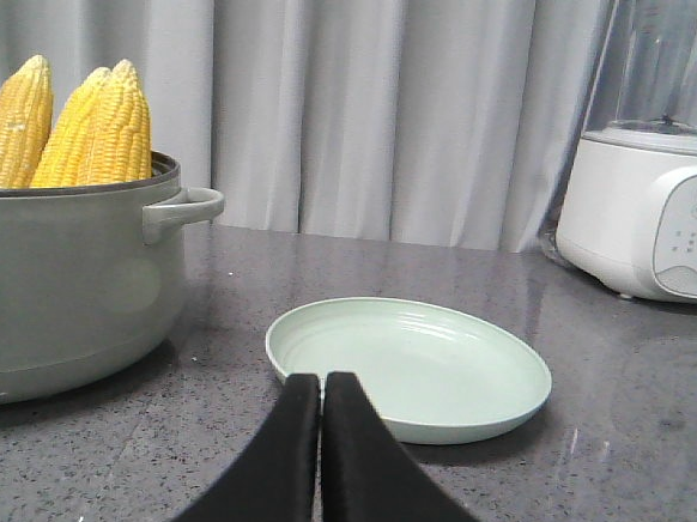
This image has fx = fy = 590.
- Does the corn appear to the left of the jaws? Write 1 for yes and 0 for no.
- 1
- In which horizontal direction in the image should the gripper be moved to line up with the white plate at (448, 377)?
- Right
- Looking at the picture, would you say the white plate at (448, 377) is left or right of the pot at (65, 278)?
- Right
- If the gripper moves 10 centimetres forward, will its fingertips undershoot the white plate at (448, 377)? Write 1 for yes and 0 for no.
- 1
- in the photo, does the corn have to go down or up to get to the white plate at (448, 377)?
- Down
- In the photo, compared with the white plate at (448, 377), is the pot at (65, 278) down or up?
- Up
